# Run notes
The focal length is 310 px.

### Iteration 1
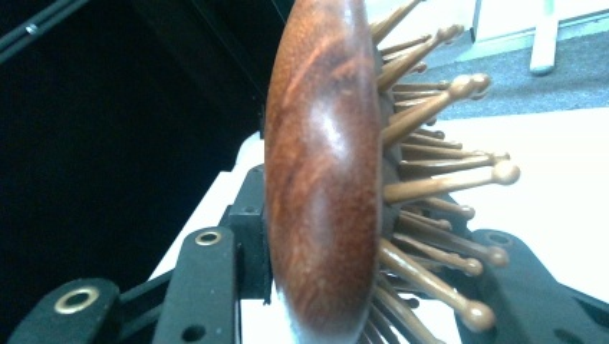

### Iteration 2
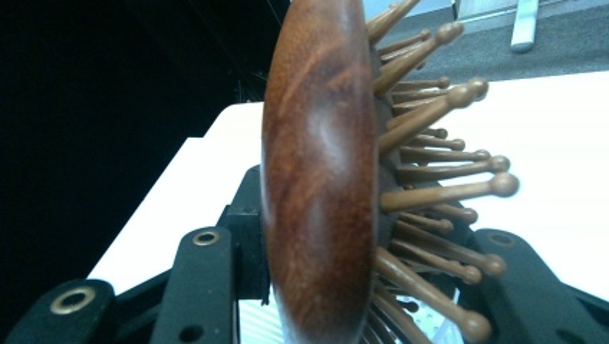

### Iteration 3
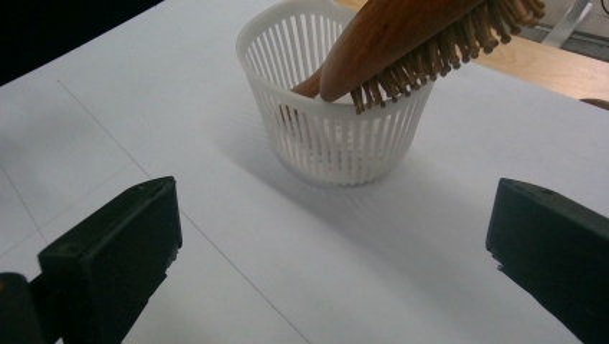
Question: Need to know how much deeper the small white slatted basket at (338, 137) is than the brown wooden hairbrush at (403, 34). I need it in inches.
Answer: 3.5

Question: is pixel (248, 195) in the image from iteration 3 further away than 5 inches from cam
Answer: yep

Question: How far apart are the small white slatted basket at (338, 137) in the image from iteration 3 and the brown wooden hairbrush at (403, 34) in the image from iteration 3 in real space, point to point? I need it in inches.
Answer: 3.7

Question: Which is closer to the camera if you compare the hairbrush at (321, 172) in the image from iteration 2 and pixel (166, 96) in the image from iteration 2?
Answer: hairbrush at (321, 172) in the image from iteration 2

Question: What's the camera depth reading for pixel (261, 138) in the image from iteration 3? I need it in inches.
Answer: 11.5

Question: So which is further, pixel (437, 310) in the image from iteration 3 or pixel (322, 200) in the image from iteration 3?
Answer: pixel (322, 200) in the image from iteration 3

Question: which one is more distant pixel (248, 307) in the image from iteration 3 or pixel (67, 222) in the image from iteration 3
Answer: pixel (67, 222) in the image from iteration 3

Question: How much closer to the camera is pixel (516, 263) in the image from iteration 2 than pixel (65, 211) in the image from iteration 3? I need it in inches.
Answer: 7.9

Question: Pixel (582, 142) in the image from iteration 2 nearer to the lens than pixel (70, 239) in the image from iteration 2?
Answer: yep

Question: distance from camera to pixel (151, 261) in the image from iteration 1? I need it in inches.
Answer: 47.1

